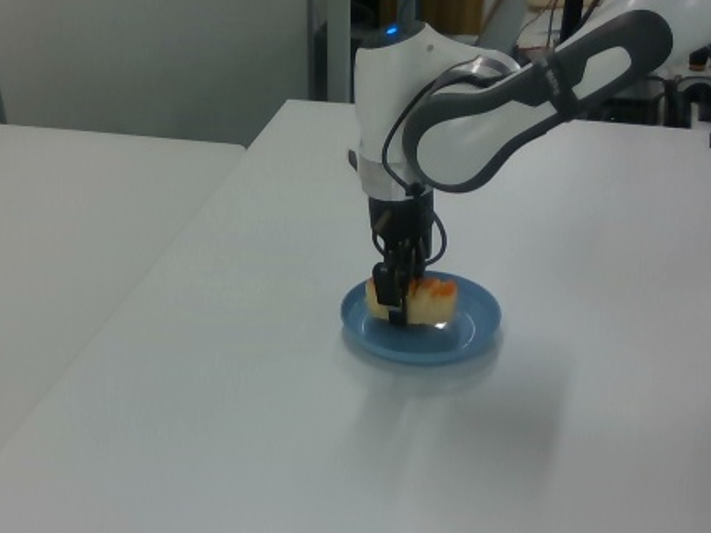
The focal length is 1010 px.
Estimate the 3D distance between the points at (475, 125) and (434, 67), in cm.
12.2
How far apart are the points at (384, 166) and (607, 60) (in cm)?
27.3
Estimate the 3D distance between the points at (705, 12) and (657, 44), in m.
0.047
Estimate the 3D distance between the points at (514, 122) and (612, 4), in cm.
12.8
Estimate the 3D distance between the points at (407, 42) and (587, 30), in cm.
18.9
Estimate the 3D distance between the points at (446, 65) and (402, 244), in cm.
21.8
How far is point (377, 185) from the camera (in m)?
1.131
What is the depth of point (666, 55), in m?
0.893
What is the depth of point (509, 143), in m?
0.964
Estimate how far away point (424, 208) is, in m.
1.154
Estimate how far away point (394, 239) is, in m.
1.173
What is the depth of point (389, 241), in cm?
117.7
